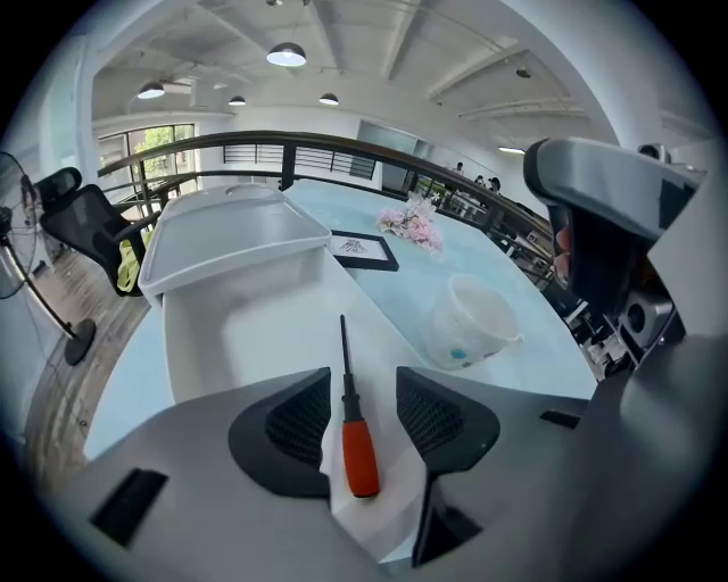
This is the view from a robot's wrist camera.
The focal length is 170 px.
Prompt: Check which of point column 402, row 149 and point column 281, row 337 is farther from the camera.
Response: Point column 402, row 149.

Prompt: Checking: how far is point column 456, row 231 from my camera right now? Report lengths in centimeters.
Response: 69.1 cm.

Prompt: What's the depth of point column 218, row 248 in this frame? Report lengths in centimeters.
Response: 13.9 cm.

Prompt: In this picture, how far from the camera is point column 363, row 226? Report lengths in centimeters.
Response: 44.7 cm.

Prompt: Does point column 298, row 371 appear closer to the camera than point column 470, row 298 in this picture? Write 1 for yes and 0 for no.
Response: 1

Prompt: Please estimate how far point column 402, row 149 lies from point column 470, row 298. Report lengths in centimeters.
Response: 593.8 cm.

